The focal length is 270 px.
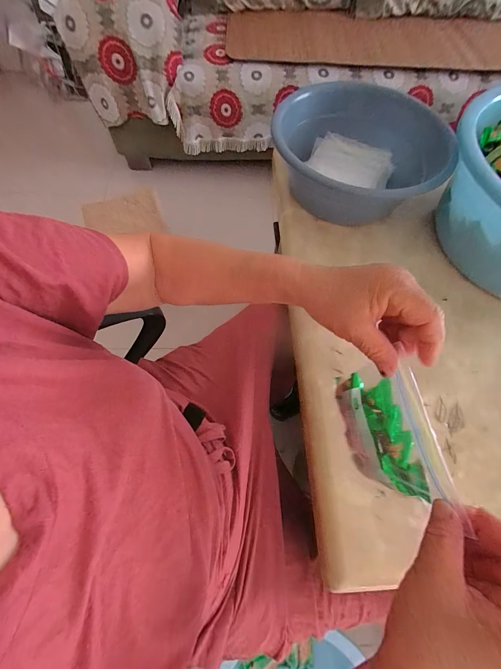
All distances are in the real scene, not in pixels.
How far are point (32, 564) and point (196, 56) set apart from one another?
1.346 meters

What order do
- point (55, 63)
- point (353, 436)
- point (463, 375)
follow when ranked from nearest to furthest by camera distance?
1. point (353, 436)
2. point (463, 375)
3. point (55, 63)

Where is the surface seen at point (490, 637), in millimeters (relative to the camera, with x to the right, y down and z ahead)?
(126, 159, 142)

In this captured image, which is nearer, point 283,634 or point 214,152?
point 283,634

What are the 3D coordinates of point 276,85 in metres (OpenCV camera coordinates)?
(0.103, -0.972, 1.059)

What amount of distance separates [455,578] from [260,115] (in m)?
1.361

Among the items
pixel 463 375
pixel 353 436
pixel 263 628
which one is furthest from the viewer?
pixel 463 375

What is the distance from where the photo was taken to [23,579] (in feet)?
0.455

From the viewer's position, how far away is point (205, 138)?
114.0 cm

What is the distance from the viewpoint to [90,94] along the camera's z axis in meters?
1.018

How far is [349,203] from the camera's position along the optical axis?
0.485 metres

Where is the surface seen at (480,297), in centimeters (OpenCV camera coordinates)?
(44.0, -7.1, 51.8)

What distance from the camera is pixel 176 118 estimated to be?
1051 mm

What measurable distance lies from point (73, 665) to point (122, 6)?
4.645 feet

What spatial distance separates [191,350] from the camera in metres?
0.495

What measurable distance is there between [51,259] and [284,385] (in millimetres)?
642

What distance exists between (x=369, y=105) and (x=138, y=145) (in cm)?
101.1

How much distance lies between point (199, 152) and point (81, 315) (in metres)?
1.218

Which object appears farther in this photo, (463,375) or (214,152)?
(214,152)

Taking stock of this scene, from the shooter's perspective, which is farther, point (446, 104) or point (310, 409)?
point (446, 104)

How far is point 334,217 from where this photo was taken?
554 millimetres

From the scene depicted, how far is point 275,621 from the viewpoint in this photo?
0.360 m

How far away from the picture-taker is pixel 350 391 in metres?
0.266
